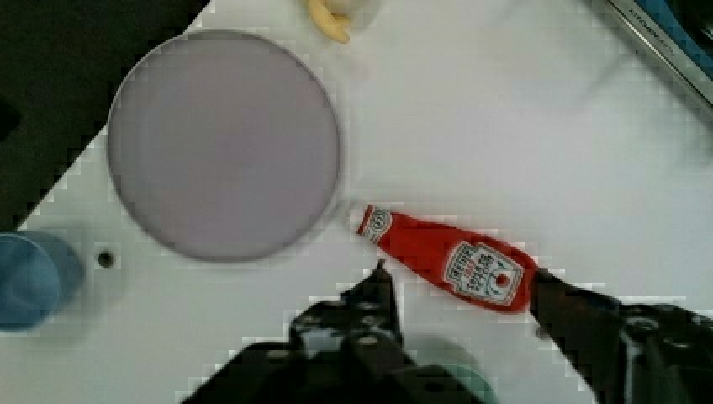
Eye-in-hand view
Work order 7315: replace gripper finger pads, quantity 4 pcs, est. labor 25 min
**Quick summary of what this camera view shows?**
A black gripper is over a white table with a round greyish-purple plate, a red ketchup bottle, a blue cup and a few partly visible items.

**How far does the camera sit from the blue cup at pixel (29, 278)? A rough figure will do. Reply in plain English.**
From where the picture was taken, the blue cup at pixel (29, 278) is about 54cm away.

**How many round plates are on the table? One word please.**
One

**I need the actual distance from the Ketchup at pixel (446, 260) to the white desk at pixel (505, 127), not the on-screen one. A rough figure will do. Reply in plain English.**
In the real scene, the Ketchup at pixel (446, 260) and the white desk at pixel (505, 127) are separated by 16cm, point to point.

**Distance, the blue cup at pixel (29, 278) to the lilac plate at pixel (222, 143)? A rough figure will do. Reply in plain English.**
The blue cup at pixel (29, 278) and the lilac plate at pixel (222, 143) are 24cm apart.

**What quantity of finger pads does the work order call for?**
It calls for 4 pcs.

